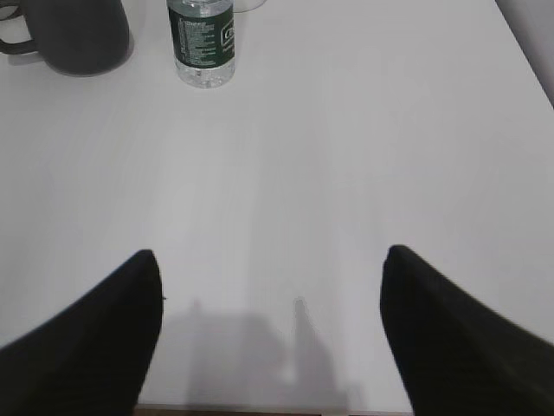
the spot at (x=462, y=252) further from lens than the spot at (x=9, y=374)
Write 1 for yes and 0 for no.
1

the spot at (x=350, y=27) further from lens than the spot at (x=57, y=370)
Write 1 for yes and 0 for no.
1

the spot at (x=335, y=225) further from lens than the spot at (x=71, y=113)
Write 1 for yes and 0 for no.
0

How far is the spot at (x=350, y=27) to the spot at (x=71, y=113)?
Approximately 12.0 inches.

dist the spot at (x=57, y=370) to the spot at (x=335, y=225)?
Approximately 10.7 inches.

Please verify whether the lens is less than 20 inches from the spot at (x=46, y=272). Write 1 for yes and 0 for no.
1

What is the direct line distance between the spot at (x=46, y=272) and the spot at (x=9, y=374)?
Approximately 10.2 inches.

